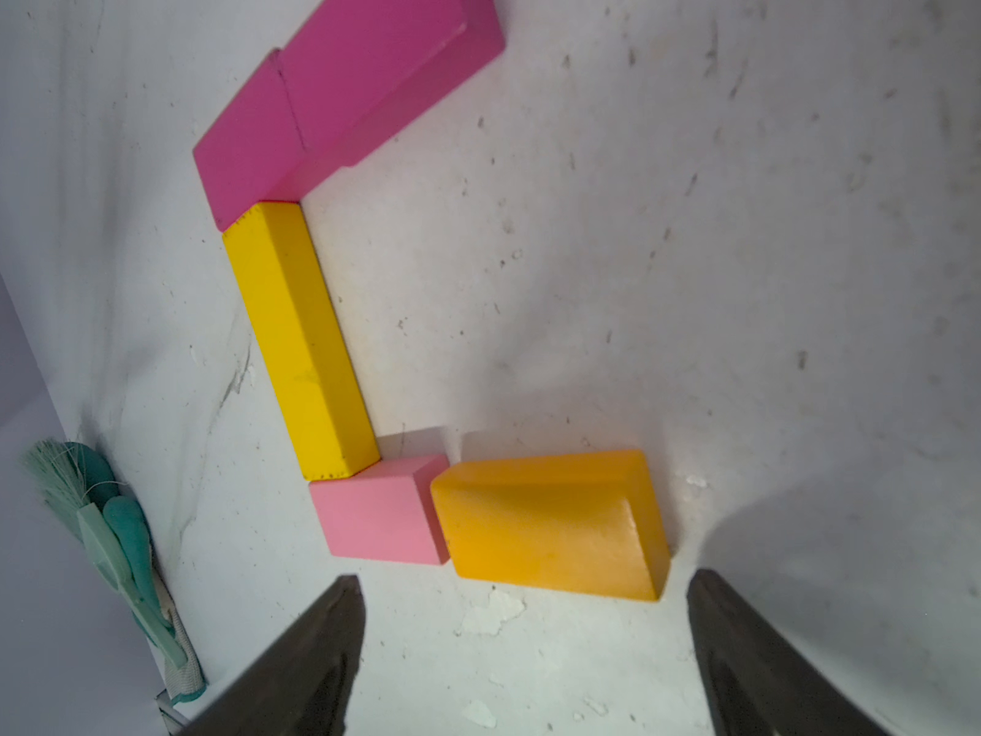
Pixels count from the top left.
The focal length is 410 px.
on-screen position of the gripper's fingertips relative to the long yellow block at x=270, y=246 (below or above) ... below
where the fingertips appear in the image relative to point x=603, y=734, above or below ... above
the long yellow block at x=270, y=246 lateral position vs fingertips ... 9 centimetres left
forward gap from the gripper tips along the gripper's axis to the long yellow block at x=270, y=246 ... 8 centimetres
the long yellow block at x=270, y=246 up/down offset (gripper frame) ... 6 centimetres up
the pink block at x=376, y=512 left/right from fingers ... 5 centimetres left
